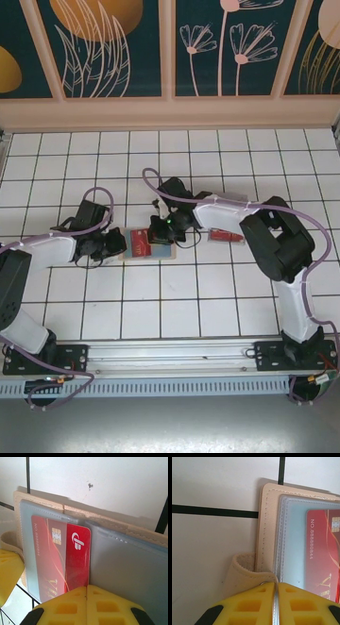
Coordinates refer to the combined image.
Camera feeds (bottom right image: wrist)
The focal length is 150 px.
In the wrist camera view, aligning the jaws with the card seen at x=327, y=556 takes a move of 1.5 inches right and 0.4 inches up.
The along-axis distance from the fingertips to the card seen at x=327, y=556 works out to 0.8 inches.
